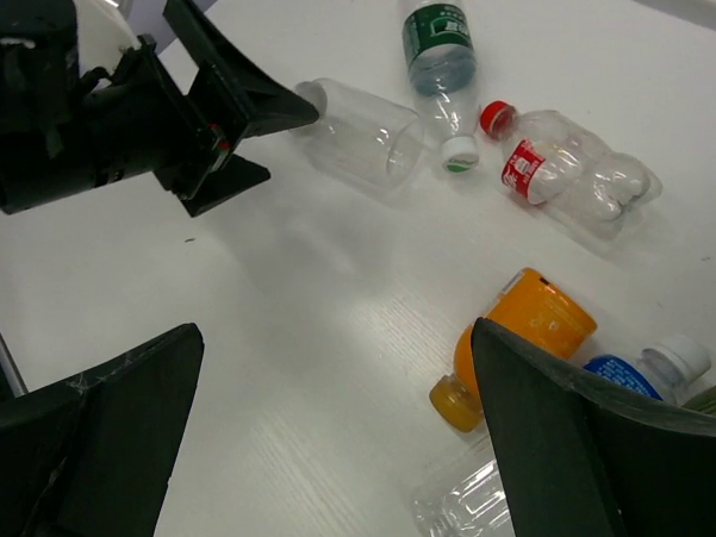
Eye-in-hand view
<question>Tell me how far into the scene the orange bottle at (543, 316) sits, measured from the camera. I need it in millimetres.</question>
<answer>299mm.</answer>
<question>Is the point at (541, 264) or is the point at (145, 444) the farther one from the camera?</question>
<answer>The point at (541, 264).</answer>
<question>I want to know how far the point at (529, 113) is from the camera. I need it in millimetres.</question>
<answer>393mm.</answer>
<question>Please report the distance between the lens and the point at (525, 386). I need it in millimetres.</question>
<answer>101mm.</answer>
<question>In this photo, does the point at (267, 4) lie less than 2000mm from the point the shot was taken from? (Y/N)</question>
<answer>Y.</answer>
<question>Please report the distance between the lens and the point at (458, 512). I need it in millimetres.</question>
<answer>330mm.</answer>
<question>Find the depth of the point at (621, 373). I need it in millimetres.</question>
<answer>285mm.</answer>
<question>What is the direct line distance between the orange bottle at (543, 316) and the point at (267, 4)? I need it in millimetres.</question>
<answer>543mm.</answer>
